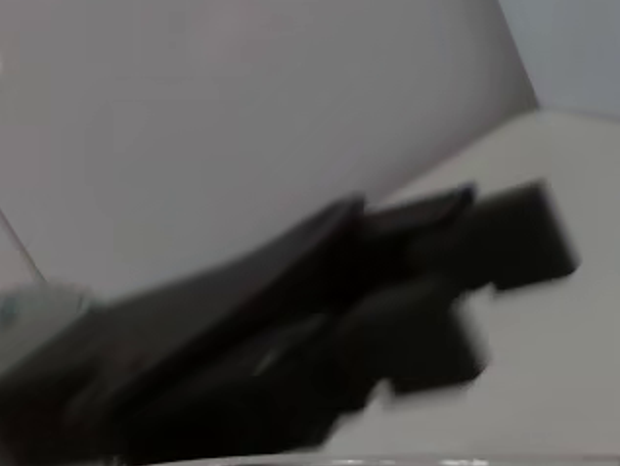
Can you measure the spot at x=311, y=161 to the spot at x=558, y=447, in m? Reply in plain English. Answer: Taking depth into account, the spot at x=311, y=161 and the spot at x=558, y=447 are 0.337 m apart.
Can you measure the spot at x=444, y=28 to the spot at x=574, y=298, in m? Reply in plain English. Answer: Taking depth into account, the spot at x=444, y=28 and the spot at x=574, y=298 are 0.262 m apart.
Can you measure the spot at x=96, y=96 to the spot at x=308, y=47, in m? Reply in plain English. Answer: Taking depth into account, the spot at x=96, y=96 and the spot at x=308, y=47 are 0.141 m apart.
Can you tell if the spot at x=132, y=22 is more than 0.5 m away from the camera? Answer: yes
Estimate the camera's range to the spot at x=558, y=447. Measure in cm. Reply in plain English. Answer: The spot at x=558, y=447 lies at roughly 51.7 cm from the camera.
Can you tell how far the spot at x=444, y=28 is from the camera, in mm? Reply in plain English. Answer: The spot at x=444, y=28 has a depth from the camera of 812 mm.
